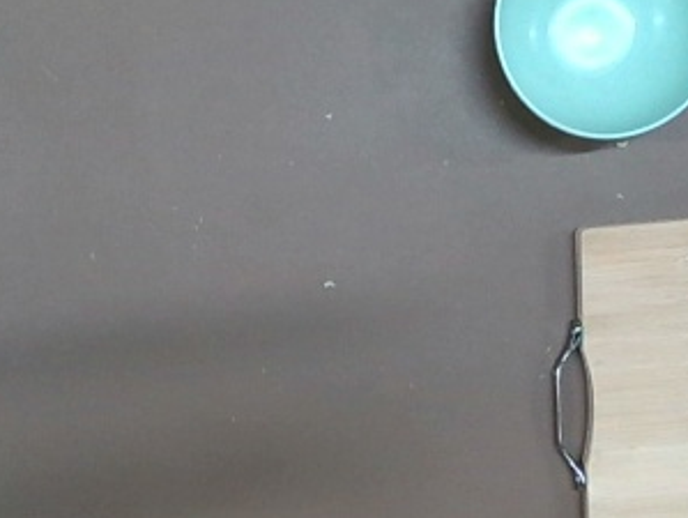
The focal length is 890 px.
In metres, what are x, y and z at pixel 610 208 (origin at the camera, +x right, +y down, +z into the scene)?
(0.173, -0.032, 0.584)

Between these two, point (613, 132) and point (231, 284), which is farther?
point (231, 284)

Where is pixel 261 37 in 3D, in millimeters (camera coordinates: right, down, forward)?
(-52, -138, 580)

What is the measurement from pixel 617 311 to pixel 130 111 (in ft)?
1.120

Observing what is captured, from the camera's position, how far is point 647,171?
581 mm

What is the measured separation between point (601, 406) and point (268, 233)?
0.249 meters

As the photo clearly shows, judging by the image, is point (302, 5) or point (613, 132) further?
point (302, 5)

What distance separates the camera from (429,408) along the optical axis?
0.598 meters

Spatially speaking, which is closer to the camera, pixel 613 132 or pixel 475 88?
pixel 613 132

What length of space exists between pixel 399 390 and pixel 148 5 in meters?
0.295

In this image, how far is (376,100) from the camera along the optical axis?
0.582 meters

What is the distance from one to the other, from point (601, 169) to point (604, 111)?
0.042 meters

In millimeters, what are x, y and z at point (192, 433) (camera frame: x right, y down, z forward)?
(-105, 121, 605)

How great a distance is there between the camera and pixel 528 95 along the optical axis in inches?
21.39

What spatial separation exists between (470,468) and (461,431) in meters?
0.027

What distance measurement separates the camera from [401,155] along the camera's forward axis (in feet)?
1.917

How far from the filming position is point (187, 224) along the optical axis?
592mm

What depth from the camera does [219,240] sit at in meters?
0.593

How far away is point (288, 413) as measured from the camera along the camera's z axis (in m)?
0.601

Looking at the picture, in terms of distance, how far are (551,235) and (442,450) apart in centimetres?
16.0

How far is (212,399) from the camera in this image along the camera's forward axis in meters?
0.602
